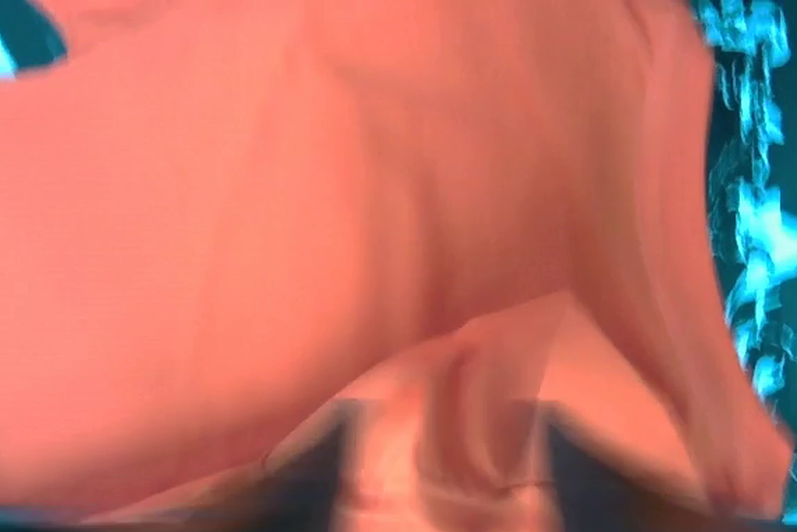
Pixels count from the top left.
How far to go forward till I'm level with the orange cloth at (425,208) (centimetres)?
About 12 cm

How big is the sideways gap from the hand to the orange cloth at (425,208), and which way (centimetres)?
1 cm left

